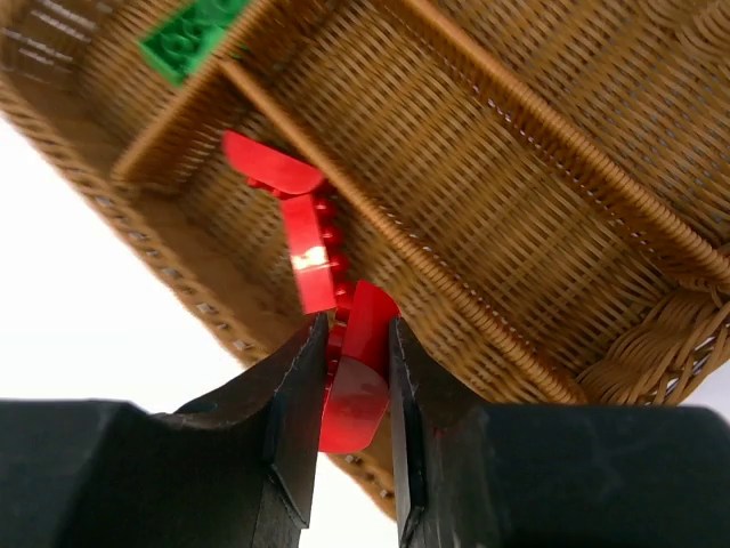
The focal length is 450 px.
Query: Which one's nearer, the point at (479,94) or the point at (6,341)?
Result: point at (479,94)
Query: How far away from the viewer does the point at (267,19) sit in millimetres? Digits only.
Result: 227
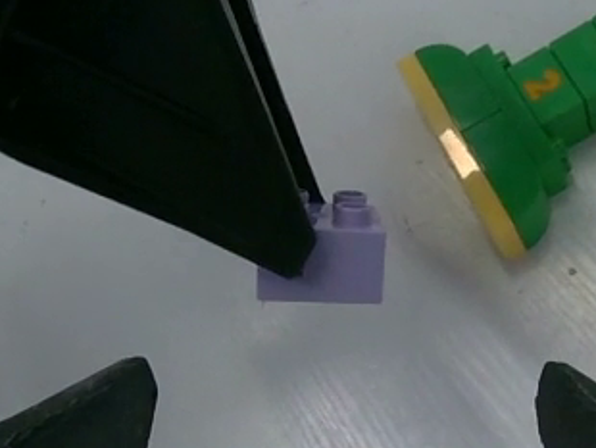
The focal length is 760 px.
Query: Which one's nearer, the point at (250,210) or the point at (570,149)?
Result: point at (250,210)
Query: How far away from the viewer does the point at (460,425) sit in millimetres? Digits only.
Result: 296
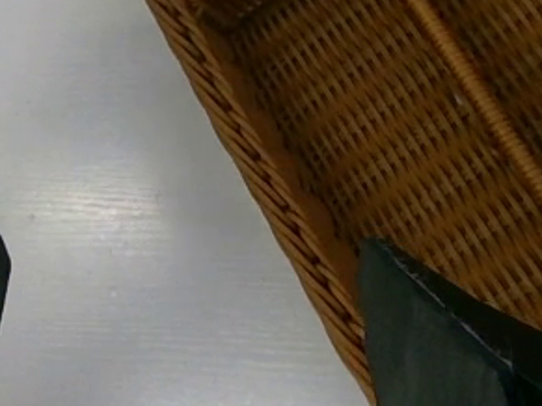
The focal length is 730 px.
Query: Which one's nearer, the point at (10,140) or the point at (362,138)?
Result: point at (362,138)
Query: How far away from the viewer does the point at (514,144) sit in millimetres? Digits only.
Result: 301
